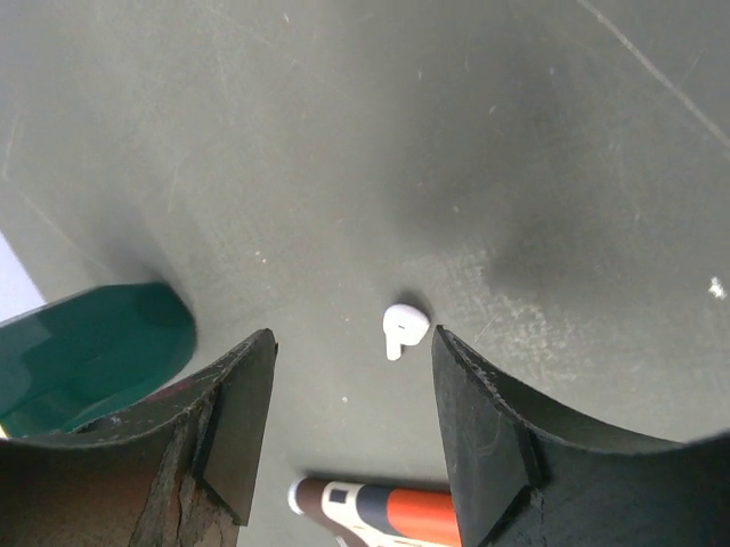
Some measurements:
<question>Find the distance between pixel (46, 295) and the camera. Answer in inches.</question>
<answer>17.3 inches</answer>
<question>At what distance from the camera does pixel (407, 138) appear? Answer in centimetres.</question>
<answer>15.5 centimetres</answer>
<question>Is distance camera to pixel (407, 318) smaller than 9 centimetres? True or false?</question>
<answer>false</answer>
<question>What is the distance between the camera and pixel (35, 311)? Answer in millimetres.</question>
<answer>241 millimetres</answer>
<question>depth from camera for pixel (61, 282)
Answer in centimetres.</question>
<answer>39.6 centimetres</answer>
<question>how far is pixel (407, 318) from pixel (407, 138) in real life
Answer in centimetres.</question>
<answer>6.9 centimetres</answer>
